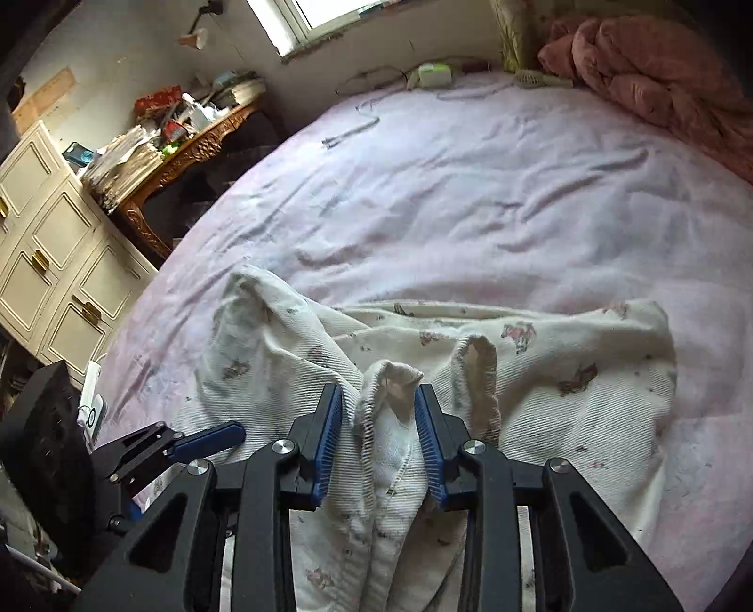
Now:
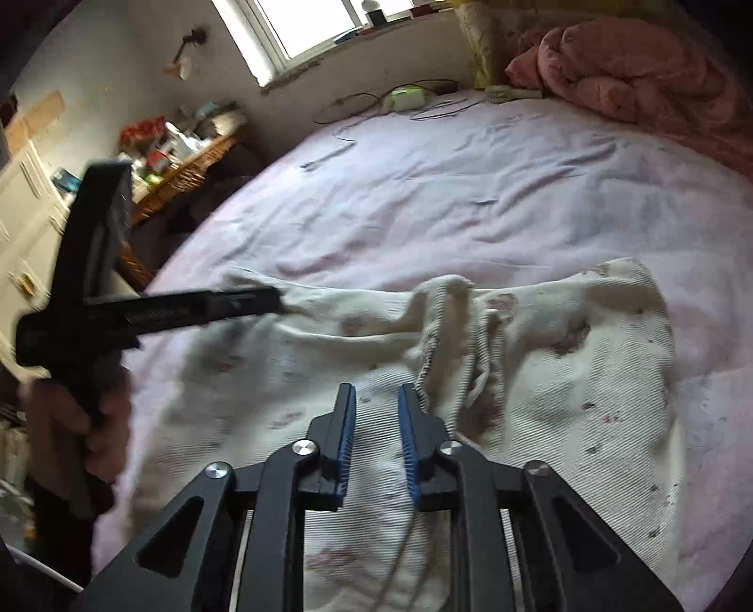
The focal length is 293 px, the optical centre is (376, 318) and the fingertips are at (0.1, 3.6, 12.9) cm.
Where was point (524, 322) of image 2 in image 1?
[537, 357]
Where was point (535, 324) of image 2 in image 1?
[547, 361]
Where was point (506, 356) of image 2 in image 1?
[511, 389]
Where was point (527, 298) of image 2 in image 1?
[545, 332]
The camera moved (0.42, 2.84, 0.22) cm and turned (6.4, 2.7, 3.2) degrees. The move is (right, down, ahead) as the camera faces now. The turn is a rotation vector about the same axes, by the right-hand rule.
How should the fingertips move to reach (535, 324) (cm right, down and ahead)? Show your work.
Match in image 1: (547, 361)
Lens distortion: too large to triangulate
Estimated depth ≈ 11.9 cm
Right of the camera ≈ 7.2 cm
Down from the camera ≈ 0.3 cm
Offset = (right, down, depth) - fingertips = (7.2, 0.3, 11.9) - (0.1, 3.6, 12.9) = (7.1, -3.3, -1.0) cm
If I closed now, would that point be between the fingertips? no
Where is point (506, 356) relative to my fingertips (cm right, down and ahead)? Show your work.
Match in image 1: (511, 389)
Lens distortion: too large to triangulate
Estimated depth ≈ 11.9 cm
Right of the camera ≈ 5.7 cm
Down from the camera ≈ 1.7 cm
Offset = (right, down, depth) - fingertips = (5.7, 1.7, 11.9) - (0.1, 3.6, 12.9) = (5.6, -1.9, -1.0) cm
If I closed now, would that point be between the fingertips? no
